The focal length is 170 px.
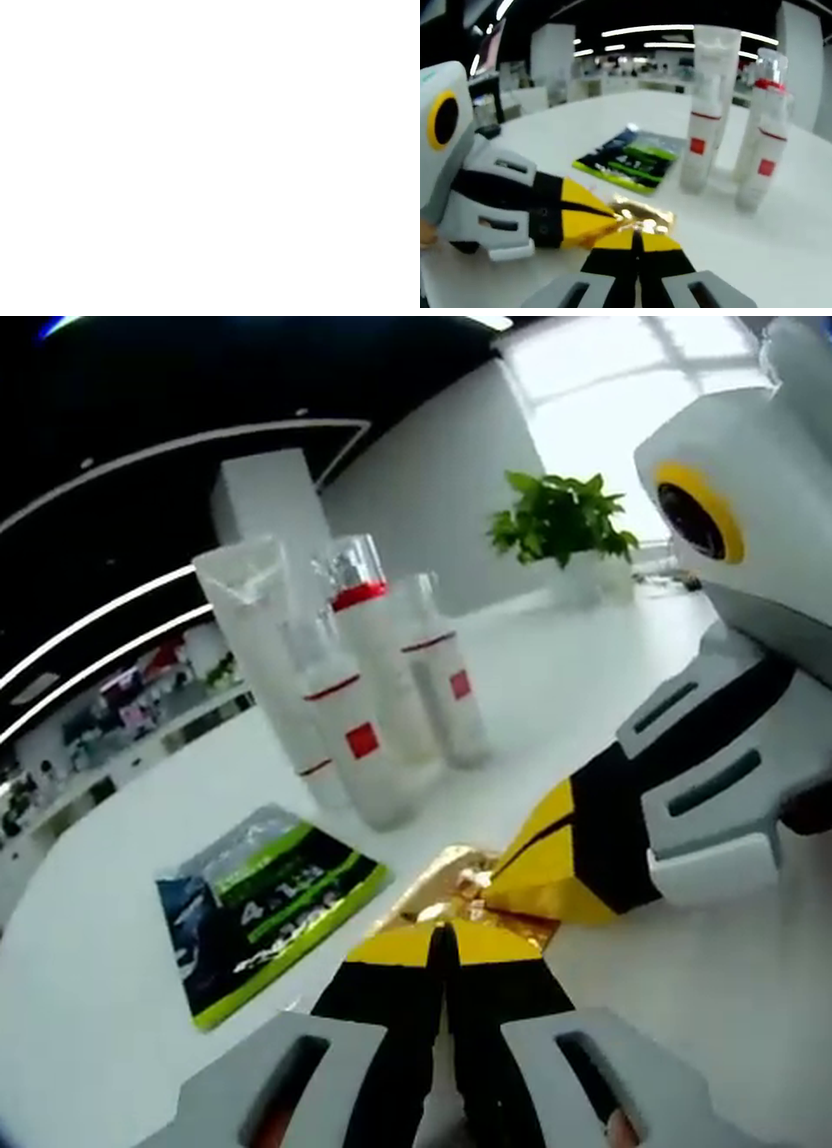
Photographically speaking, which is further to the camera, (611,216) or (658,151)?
(658,151)

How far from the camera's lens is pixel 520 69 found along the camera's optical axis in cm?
362.6

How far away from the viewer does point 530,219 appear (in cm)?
8.8

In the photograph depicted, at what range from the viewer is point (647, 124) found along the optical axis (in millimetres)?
389

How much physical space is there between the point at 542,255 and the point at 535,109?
2076 millimetres

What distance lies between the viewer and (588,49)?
14.735ft

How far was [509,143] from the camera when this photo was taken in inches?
11.98

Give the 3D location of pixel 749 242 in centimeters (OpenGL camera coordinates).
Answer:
(11.2, -8.2, -10.7)

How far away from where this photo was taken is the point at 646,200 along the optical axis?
0.552 ft

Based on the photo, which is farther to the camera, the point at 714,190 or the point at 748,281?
the point at 714,190

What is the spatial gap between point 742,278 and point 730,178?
0.471 feet

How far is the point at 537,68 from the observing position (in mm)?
3570

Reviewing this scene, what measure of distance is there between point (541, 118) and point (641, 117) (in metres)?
0.300

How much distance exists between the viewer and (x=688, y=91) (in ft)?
6.987

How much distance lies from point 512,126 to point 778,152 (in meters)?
0.560

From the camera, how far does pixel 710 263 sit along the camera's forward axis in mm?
98

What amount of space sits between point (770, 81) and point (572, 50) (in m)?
4.993

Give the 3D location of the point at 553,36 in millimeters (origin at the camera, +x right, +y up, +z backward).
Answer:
(-1971, 3055, -3291)

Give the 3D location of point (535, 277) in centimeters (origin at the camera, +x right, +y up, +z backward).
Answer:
(-7.1, -9.2, -8.7)

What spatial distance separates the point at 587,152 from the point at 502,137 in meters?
0.261

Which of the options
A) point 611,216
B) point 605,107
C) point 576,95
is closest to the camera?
point 611,216

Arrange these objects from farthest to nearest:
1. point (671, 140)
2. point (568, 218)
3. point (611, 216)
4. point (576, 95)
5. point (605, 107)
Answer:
point (576, 95) > point (605, 107) > point (671, 140) > point (611, 216) > point (568, 218)

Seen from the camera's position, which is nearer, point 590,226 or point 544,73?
point 590,226
